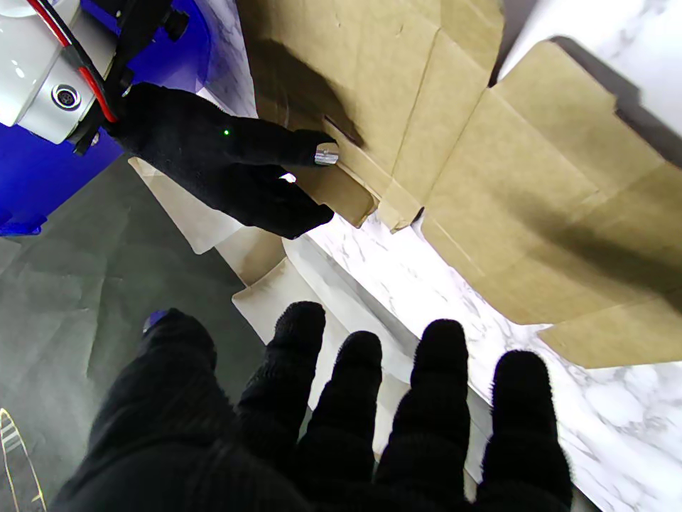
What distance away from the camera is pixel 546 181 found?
0.163 m

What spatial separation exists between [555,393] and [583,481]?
0.459 ft

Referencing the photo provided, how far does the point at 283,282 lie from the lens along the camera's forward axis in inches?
31.33

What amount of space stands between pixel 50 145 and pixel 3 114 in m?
0.103

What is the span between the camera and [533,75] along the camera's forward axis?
5.41 inches

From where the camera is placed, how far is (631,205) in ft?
0.464

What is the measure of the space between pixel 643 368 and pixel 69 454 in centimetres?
78.0

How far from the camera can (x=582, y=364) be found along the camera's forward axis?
227 mm

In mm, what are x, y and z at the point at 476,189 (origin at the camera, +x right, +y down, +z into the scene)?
(67, -33, 200)

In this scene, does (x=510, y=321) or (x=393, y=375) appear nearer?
(x=510, y=321)

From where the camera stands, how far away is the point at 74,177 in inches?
13.35

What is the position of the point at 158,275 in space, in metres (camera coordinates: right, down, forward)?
(-0.373, 0.040, 0.765)

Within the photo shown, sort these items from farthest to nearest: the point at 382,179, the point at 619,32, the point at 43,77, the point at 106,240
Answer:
the point at 106,240, the point at 382,179, the point at 43,77, the point at 619,32

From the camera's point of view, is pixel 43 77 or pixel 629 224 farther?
pixel 43 77

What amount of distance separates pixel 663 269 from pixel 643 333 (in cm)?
4.4

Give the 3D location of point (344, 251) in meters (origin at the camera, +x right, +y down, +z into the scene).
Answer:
(0.003, -0.005, 0.462)

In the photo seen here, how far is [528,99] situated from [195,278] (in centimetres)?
73.3

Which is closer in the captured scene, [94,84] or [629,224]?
[629,224]

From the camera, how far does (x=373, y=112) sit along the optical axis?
22.8cm

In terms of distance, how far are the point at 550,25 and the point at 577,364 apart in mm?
183

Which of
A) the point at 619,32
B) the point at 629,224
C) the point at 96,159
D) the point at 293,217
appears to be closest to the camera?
the point at 619,32

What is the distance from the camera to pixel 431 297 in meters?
0.350

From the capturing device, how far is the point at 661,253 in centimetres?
14.5
